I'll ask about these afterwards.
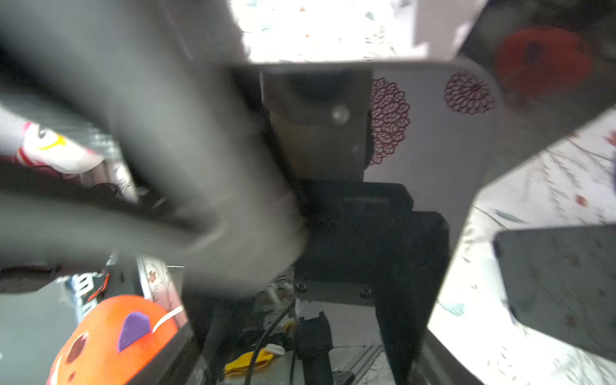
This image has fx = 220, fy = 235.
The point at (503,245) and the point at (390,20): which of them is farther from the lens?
The point at (390,20) is deeper.

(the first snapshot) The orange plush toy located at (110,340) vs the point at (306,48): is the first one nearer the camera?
yes

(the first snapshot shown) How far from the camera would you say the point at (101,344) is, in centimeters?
Around 20.5 cm.

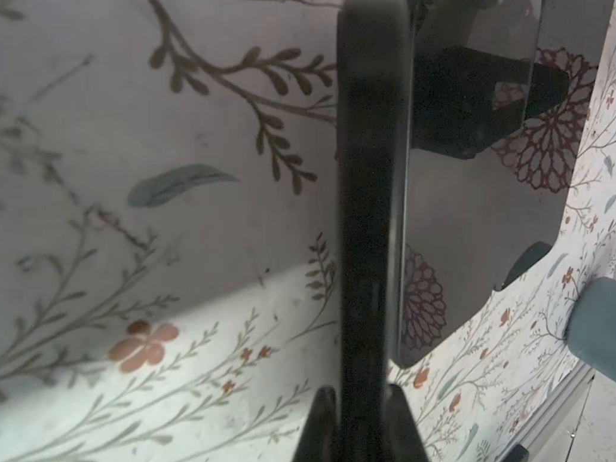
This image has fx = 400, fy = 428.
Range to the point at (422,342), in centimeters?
About 17.6 cm.

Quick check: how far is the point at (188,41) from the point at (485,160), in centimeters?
About 11.6 cm apart.

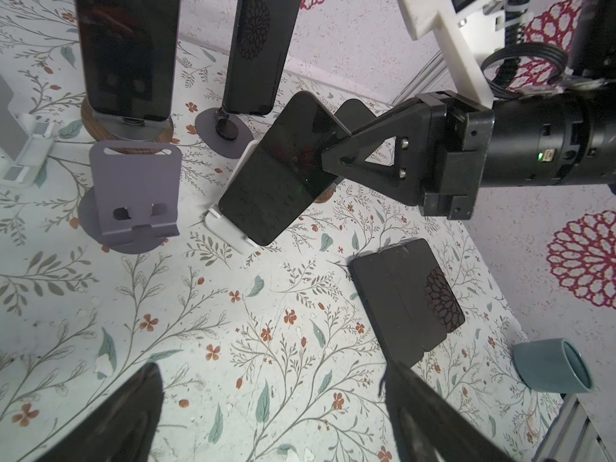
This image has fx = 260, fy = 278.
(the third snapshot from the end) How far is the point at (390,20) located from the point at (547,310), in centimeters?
Roughly 31.8 cm in a straight line.

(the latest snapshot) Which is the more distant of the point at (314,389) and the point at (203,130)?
The more distant is the point at (203,130).

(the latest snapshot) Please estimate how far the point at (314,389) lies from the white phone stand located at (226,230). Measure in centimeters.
My estimate is 18.4 cm.

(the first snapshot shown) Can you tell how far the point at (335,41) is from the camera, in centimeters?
It's about 29.9 cm away.

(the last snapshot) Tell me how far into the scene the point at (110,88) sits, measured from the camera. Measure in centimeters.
It's 20.9 cm away.

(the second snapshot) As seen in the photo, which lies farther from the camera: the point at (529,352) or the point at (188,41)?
The more distant is the point at (529,352).

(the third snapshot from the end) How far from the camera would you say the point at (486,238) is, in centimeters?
The point at (486,238) sits about 21.0 cm away.

